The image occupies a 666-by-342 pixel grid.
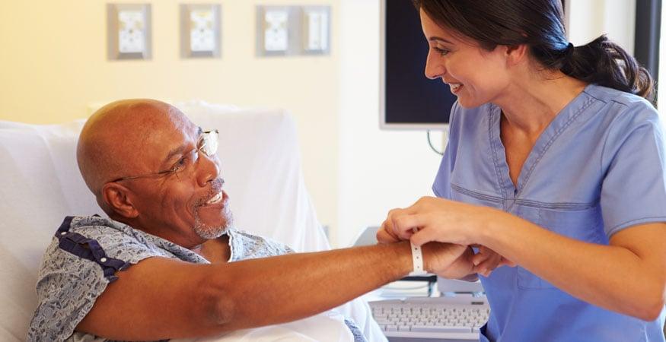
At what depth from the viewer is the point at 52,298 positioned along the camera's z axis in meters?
1.44

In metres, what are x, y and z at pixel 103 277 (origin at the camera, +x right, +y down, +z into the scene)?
(-0.38, 0.17, 1.39)

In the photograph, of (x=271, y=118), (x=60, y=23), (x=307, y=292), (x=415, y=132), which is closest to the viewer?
(x=307, y=292)

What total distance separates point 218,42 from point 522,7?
5.63ft

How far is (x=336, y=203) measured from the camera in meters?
3.21

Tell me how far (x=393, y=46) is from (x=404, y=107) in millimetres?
182

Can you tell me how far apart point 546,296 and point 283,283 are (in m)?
0.54

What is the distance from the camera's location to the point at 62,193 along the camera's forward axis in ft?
5.74

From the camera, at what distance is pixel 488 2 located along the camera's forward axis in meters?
1.47

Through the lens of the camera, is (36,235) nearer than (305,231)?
Yes

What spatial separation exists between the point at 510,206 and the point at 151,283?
27.4 inches

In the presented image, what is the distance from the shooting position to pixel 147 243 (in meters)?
1.58

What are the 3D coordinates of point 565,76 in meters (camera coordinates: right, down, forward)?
(0.43, -0.18, 1.58)

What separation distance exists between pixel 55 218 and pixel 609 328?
3.56 ft

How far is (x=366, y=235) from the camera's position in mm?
2568

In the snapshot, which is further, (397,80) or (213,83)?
(213,83)

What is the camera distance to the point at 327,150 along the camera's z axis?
3.16m

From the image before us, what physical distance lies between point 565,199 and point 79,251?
86cm

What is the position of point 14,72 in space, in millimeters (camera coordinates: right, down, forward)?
(-1098, -339, 2930)

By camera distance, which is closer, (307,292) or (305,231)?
(307,292)

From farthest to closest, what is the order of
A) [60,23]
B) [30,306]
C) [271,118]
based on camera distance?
1. [60,23]
2. [271,118]
3. [30,306]

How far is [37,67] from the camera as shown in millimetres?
2932

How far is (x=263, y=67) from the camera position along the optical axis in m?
3.05
